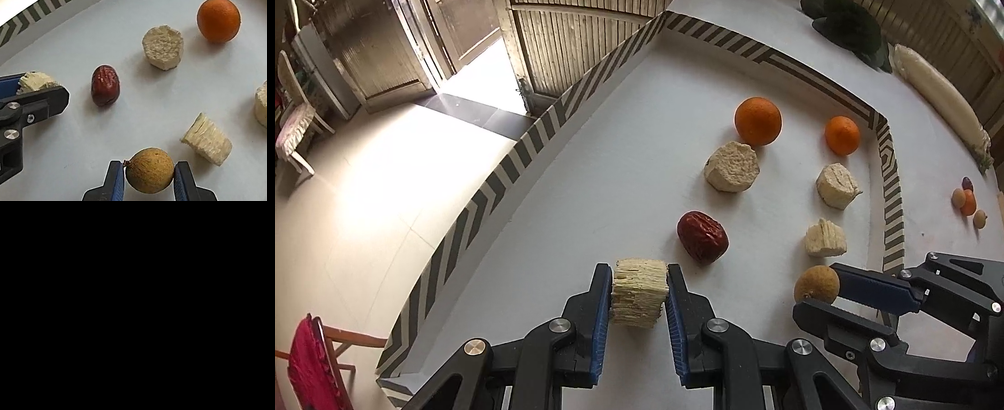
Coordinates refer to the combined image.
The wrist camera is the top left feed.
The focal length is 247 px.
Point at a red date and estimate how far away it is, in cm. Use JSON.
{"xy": [105, 85], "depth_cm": 15.4}
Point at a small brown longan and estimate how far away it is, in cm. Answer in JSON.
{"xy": [149, 170], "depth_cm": 11.0}
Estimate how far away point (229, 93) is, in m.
0.15
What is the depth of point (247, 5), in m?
0.18
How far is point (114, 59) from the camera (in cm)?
18.3
